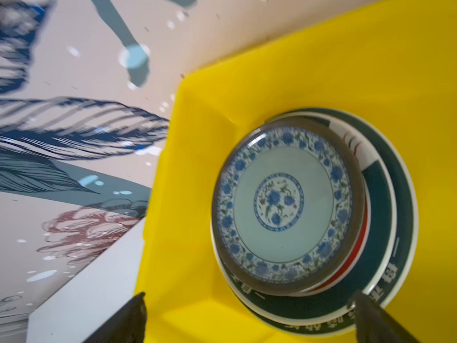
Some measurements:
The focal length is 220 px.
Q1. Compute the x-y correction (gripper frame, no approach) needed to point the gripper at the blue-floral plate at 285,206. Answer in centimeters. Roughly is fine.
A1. right: 3 centimeters, down: 3 centimeters

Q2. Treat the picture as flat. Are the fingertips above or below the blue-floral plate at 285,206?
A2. below

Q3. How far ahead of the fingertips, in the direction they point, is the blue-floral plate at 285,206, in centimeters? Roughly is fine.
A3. about 12 centimeters

